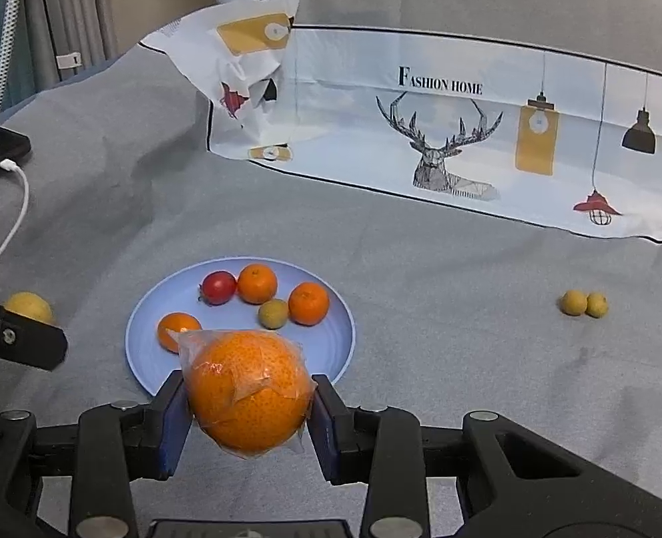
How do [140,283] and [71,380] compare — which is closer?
[71,380]

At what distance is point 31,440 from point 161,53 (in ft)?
2.064

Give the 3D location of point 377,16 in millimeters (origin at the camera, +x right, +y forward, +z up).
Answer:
(79, 669, 369)

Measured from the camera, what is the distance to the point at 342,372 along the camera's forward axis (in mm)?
388

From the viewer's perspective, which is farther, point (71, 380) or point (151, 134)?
point (151, 134)

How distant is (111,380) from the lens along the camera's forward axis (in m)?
0.385

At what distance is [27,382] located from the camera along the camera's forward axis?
0.370m

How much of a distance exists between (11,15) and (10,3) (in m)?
0.022

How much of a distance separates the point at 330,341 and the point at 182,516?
195 millimetres

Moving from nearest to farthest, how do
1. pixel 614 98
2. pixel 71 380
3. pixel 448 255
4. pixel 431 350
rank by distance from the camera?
pixel 71 380
pixel 431 350
pixel 448 255
pixel 614 98

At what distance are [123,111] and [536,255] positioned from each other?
0.497 m

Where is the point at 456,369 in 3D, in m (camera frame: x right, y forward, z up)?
(0.112, 0.425, -0.087)

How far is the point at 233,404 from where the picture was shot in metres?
0.116

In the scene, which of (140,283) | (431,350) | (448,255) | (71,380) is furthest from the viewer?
(448,255)

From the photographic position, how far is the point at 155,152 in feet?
1.735

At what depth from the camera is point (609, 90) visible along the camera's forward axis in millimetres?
609

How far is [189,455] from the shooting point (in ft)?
1.125

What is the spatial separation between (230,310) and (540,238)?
0.380 meters

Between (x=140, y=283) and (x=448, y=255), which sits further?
(x=448, y=255)

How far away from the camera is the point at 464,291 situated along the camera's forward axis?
506mm

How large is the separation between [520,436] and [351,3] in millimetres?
720

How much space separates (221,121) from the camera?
26.05 inches

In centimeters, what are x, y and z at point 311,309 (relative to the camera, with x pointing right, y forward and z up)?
(-1.7, 44.2, -3.6)
